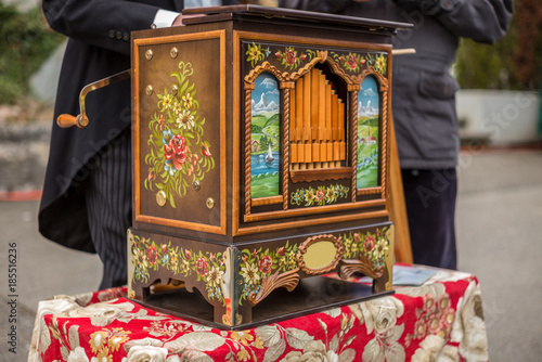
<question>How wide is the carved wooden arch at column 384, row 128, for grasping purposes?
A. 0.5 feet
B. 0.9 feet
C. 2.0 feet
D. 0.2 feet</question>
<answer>D.</answer>
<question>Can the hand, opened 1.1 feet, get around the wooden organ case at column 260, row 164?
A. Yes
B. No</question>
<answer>B.</answer>
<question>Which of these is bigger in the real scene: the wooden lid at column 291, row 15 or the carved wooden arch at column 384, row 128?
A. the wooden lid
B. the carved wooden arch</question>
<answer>A.</answer>
